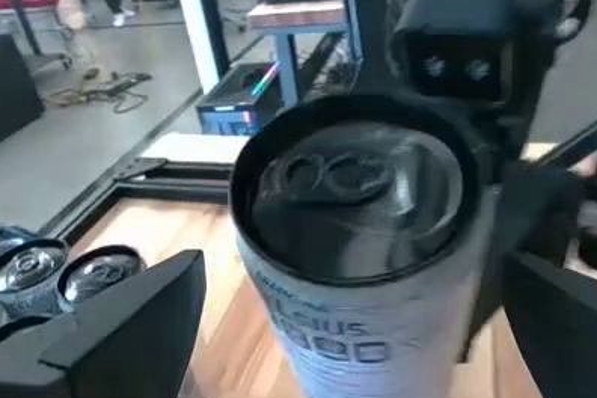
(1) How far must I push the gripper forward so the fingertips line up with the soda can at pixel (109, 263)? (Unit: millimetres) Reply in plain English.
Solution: Approx. 179 mm.
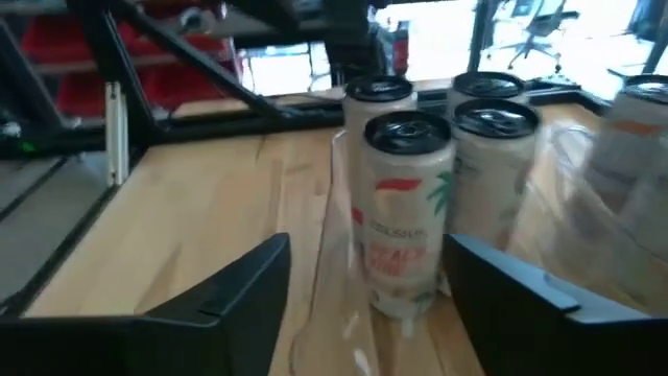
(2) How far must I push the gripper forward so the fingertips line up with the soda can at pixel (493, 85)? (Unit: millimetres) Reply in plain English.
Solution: Approx. 160 mm.
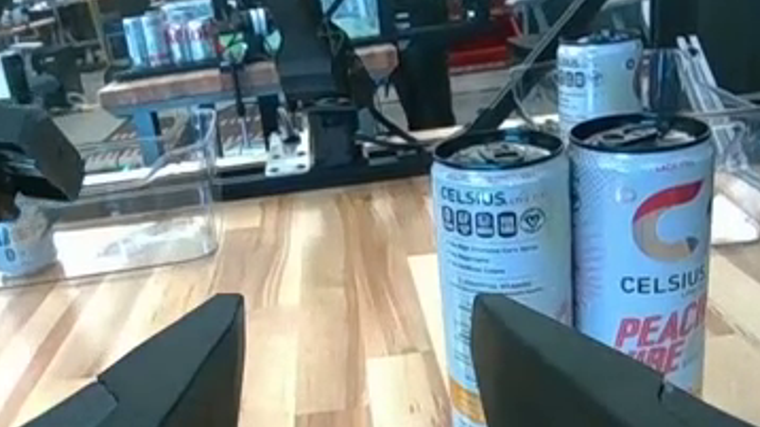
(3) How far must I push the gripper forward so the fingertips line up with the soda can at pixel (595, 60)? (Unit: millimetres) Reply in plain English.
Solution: Approx. 381 mm.
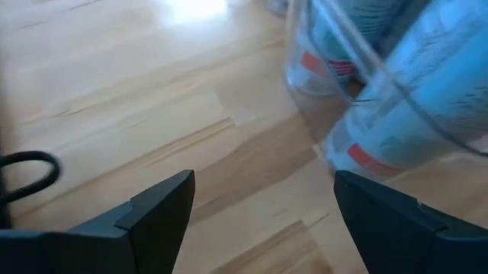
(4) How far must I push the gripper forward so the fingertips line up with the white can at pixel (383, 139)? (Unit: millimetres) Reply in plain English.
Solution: Approx. 31 mm.
